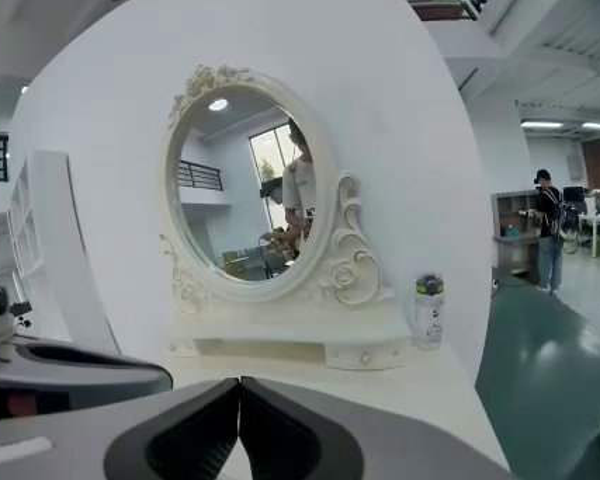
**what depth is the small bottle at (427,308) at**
Approx. 43.3 cm.

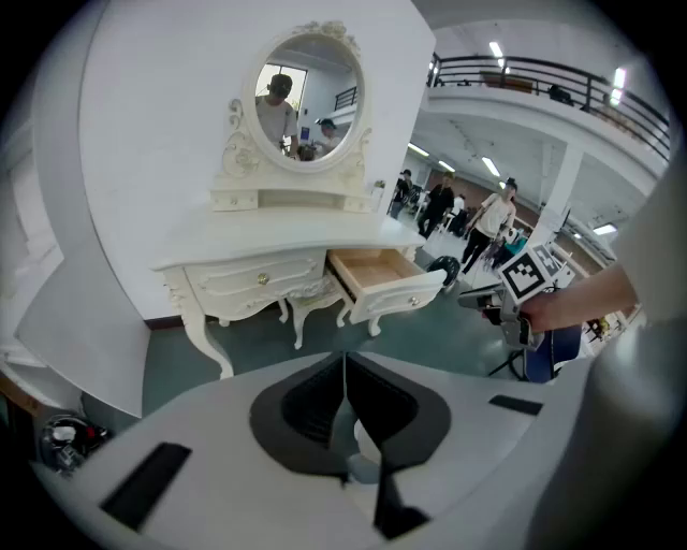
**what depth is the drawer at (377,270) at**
Approx. 63.7 cm.

